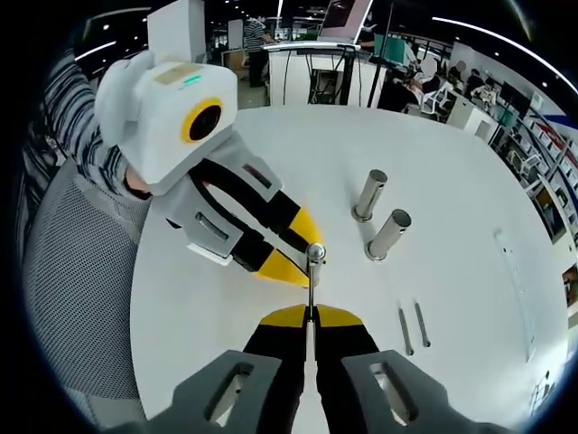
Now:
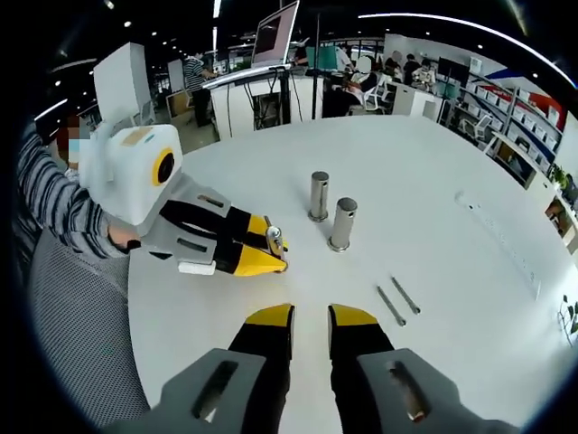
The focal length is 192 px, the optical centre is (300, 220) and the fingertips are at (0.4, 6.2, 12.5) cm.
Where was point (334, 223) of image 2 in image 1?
[379, 231]
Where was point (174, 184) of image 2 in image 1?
[219, 142]
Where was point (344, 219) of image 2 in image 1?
[393, 231]
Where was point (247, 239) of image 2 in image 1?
[285, 235]
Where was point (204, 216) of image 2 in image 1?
[243, 193]
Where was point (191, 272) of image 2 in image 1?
[205, 256]
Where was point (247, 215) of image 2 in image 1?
[295, 208]
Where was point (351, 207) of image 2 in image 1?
[405, 223]
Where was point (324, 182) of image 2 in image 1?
[381, 184]
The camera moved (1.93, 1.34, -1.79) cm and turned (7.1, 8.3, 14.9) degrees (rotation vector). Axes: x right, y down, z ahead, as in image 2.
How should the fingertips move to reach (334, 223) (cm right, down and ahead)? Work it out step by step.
Same point in image 1: (379, 231)
Lens distortion: too large to triangulate
Estimated depth ≈ 19.9 cm
Right of the camera = (x − centre x) × depth ÷ focal length = (334 − 300) × 19.9 ÷ 192 = 3.5 cm
Down from the camera = (y − centre y) × depth ÷ focal length = (223 − 220) × 19.9 ÷ 192 = 0.3 cm
From the fingertips = (right, down, depth) − fingertips = (3.5, 0.3, 19.9) − (0.4, 6.2, 12.5) = (3.1, -5.9, 7.4) cm
Between the fingers? no
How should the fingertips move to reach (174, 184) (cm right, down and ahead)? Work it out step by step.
Same point in image 1: (219, 142)
Lens distortion: too large to triangulate
Estimated depth ≈ 14.2 cm
Right of the camera ≈ -11.2 cm
Down from the camera ≈ -3.2 cm
From the fingertips = (right, down, depth) − fingertips = (-11.2, -3.2, 14.2) − (0.4, 6.2, 12.5) = (-11.6, -9.4, 1.7) cm
Between the fingers? no
